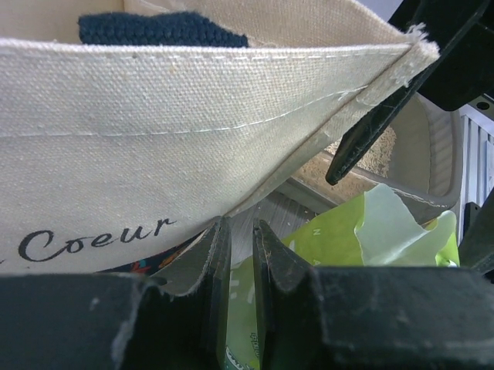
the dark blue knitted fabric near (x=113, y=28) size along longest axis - 3.1 centimetres
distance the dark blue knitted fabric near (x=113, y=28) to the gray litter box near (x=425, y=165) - 43.6 centimetres
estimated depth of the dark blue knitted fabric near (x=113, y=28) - 6.1 centimetres
